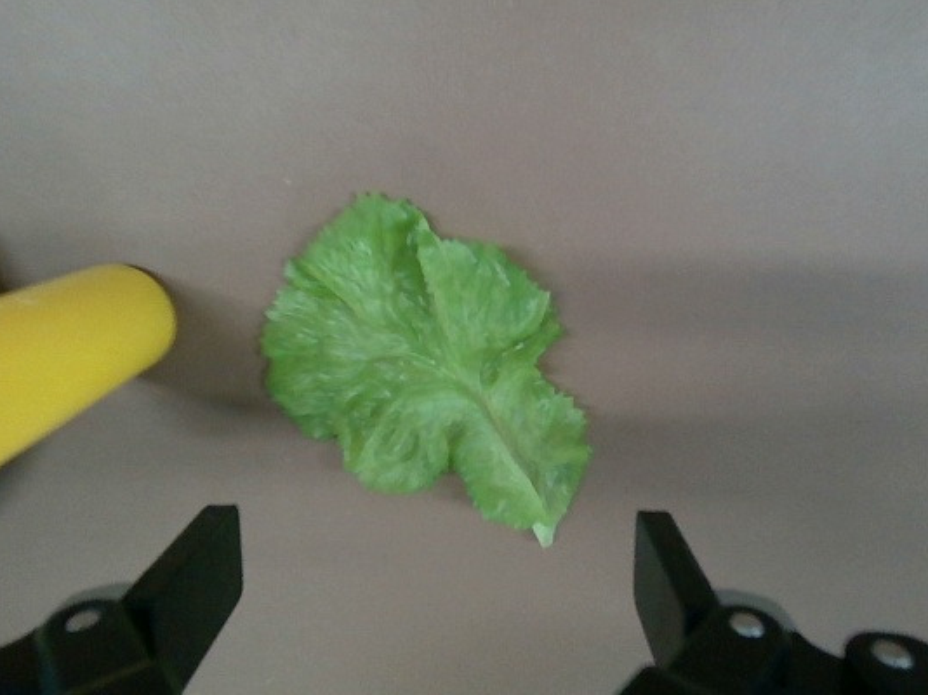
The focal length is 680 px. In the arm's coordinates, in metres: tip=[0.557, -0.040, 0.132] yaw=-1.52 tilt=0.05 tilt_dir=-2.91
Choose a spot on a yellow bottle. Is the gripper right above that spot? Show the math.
Yellow bottle: at (25, 357)
Going straight down, the gripper lands at: (455, 377)
Offset right in the picture ≈ -0.120 m
Offset up in the picture ≈ 0.035 m
Picture right, in the arm's axes = (cos(yaw), sin(yaw)) = (cos(-1.52), sin(-1.52)) = (0.051, -0.999)
Picture up, in the arm's axes = (-sin(yaw), cos(yaw)) = (0.999, 0.051)
Move = offset right × picture right + offset up × picture up = -0.120 × (0.051, -0.999) + 0.035 × (0.999, 0.051) = (0.029, 0.122) m
Target = tip + move = (0.557, -0.040) + (0.029, 0.122) = (0.586, 0.082) m
Length of the move = √(0.029² + 0.122²) = 0.125 m
Lined up (within 0.02 m)? 0.125 ≥ 0.02, so no
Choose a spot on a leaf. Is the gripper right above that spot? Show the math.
Leaf: at (407, 337)
Going straight down, the gripper lands at: (455, 377)
Offset right in the picture ≈ -0.020 m
Offset up in the picture ≈ 0.017 m
Picture right, in the arm's axes = (cos(yaw), sin(yaw)) = (cos(-1.52), sin(-1.52)) = (0.051, -0.999)
Picture up, in the arm's axes = (-sin(yaw), cos(yaw)) = (0.999, 0.051)
Move = offset right × picture right + offset up × picture up = -0.020 × (0.051, -0.999) + 0.017 × (0.999, 0.051) = (0.016, 0.021) m
Target = tip + move = (0.557, -0.040) + (0.016, 0.021) = (0.573, -0.019) m
Length of the move = √(0.016² + 0.021²) = 0.026 m
Lined up (within 0.02 m)? 0.026 ≥ 0.02, so no
